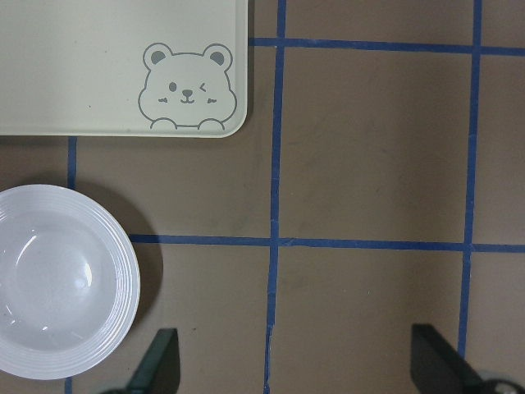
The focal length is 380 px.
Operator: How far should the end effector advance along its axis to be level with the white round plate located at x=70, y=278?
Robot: 0.283 m along the approach axis.
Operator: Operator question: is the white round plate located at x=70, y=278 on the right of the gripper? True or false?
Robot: False
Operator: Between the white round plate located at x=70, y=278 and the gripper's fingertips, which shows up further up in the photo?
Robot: The white round plate located at x=70, y=278 is further up in the photo.
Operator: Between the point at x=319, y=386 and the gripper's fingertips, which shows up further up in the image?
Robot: In the image, the gripper's fingertips appear further up.
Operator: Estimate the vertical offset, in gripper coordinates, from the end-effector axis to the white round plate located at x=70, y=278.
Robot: It's 0.064 m down in the gripper's frame.
